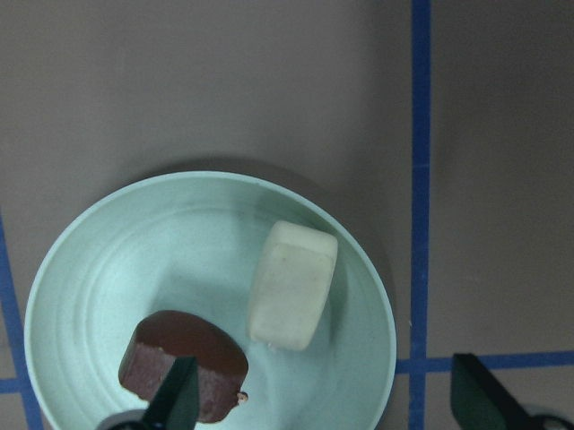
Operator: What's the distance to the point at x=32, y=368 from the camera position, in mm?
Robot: Its depth is about 224 mm.
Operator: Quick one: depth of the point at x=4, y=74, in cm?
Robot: That's 22.0 cm.
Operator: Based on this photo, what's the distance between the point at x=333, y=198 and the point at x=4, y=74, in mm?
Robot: Looks like 189 mm.
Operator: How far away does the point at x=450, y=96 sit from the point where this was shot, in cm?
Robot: It's 22.3 cm away.
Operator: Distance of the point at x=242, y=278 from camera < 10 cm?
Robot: no
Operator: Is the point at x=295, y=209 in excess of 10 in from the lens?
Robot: no
